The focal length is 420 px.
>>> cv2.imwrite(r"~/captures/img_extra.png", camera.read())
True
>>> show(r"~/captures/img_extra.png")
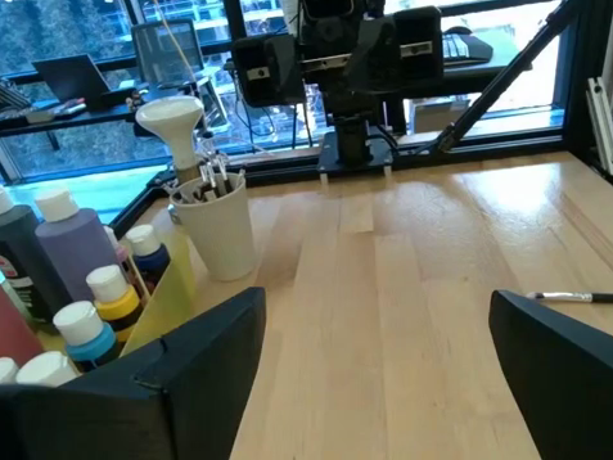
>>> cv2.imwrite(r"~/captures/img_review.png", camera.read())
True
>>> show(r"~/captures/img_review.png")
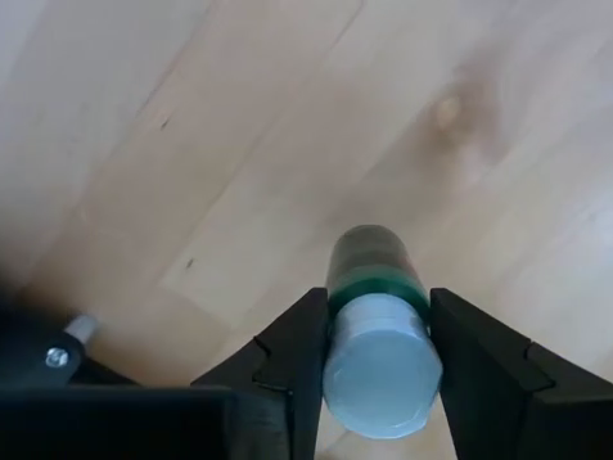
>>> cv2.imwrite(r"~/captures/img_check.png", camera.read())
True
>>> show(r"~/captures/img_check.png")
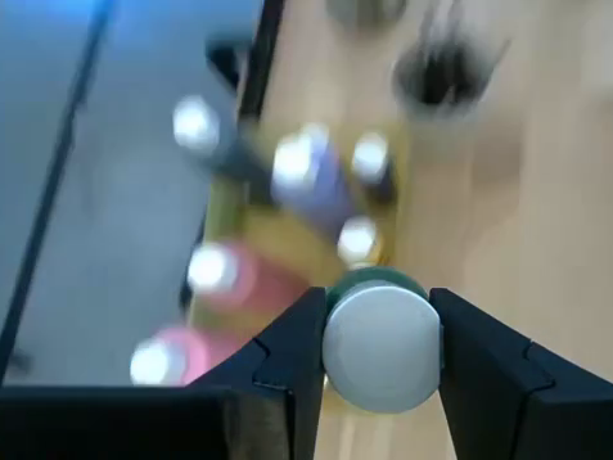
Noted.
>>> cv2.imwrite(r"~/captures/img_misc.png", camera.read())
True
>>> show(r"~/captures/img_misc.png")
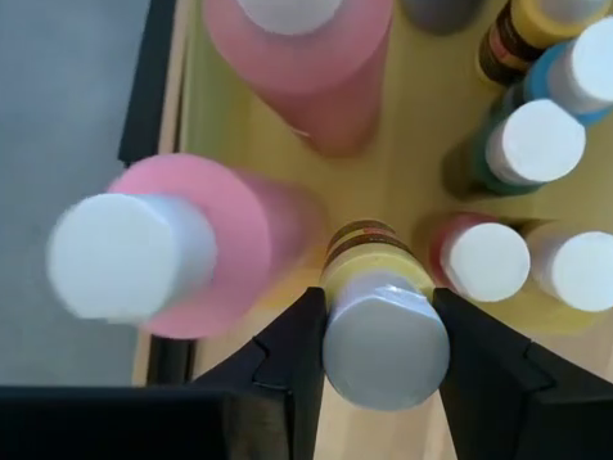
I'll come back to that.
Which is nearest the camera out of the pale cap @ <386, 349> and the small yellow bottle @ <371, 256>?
pale cap
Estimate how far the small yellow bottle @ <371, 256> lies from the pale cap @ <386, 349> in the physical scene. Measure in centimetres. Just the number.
3.0
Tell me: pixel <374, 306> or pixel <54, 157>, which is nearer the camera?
pixel <374, 306>
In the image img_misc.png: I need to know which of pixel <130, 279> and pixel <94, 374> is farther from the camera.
pixel <94, 374>
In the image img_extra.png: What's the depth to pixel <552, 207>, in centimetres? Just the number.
50.9
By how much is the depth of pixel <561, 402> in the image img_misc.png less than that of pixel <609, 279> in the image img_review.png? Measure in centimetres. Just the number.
17.0
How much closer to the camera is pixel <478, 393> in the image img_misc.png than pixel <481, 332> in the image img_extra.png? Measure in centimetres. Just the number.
28.6
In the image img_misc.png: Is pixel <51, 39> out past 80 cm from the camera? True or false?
True.
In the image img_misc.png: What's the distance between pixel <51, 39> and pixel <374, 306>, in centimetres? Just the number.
141.1
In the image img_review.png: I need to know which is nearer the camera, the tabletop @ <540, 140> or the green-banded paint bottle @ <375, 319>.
green-banded paint bottle
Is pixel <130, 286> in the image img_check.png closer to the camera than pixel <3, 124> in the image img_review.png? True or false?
False.
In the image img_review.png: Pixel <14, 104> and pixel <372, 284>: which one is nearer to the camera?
pixel <372, 284>
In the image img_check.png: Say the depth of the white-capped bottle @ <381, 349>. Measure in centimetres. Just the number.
8.8
